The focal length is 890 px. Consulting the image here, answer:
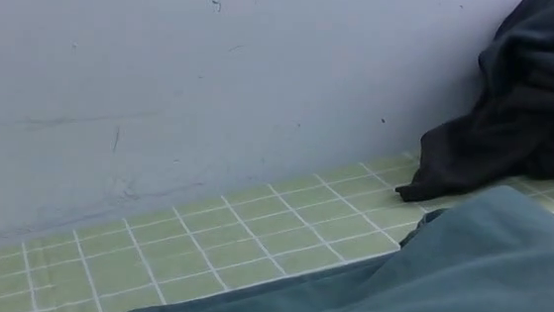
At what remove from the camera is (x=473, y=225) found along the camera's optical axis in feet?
2.042

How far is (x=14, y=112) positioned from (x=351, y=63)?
0.317m

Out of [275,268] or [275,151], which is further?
[275,151]

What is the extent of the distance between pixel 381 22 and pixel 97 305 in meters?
0.385

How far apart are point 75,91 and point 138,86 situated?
5.6 cm

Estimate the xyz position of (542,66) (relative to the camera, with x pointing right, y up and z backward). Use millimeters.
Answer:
(222, 75, -791)

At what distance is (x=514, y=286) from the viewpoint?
53.7cm

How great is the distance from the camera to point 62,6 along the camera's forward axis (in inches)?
28.78

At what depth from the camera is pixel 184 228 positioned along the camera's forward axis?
77.8 centimetres

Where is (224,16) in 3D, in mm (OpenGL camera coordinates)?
(-46, 123, -792)

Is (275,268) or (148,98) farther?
(148,98)

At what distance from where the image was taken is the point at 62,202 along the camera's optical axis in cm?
79.6

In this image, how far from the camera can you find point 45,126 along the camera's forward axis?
0.763 metres

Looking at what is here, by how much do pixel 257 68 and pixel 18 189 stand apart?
24.2 centimetres

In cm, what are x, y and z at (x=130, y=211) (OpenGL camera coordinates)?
(-13.7, -5.2, -82.6)

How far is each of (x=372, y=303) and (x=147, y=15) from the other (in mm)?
354

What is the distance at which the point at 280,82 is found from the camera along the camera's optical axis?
2.750ft

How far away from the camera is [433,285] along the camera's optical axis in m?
0.546

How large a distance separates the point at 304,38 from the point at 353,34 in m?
0.049

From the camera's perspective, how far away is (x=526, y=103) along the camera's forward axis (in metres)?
0.795
